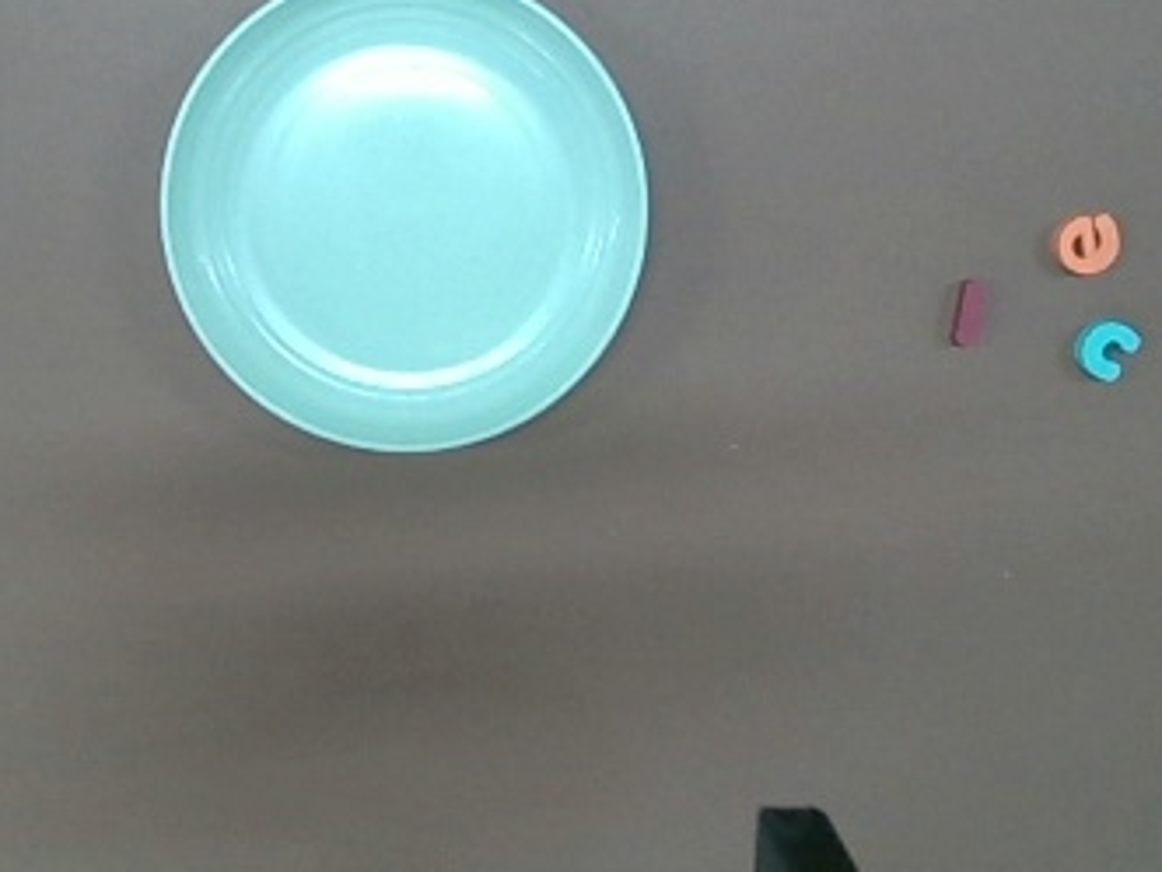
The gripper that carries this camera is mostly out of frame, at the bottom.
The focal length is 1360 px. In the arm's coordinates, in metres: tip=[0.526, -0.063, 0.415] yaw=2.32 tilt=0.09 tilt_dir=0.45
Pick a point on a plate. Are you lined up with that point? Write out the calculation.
Plate: pixel (407, 208)
Going straight down, the gripper lands at: (445, 306)
Error right in the picture ≈ -0.015 m
Error up in the picture ≈ 0.041 m
Picture right, in the arm's axes = (cos(yaw), sin(yaw)) = (cos(2.32), sin(2.32)) = (-0.681, 0.732)
Picture up, in the arm's axes = (-sin(yaw), cos(yaw)) = (-0.732, -0.681)
Move = error right × picture right + error up × picture up = -0.015 × (-0.681, 0.732) + 0.041 × (-0.732, -0.681) = (-0.020, -0.039) m
Goal = tip + move = (0.526, -0.063) + (-0.020, -0.039) = (0.506, -0.102) m
Distance to move = √((-0.020)² + (-0.039)²) = 0.044 m
Lined up (within 0.02 m)? 0.044 ≥ 0.02, so no
